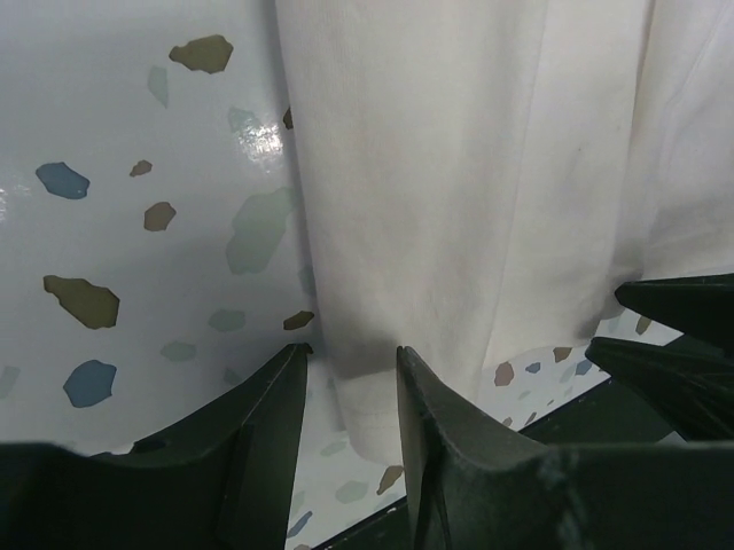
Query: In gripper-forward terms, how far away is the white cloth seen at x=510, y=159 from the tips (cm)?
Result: ~3.7 centimeters
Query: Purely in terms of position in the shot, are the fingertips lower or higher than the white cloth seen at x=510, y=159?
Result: lower
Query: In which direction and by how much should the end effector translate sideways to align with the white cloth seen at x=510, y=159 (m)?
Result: right 0.050 meters
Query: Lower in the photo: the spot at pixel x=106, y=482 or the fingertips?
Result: the spot at pixel x=106, y=482
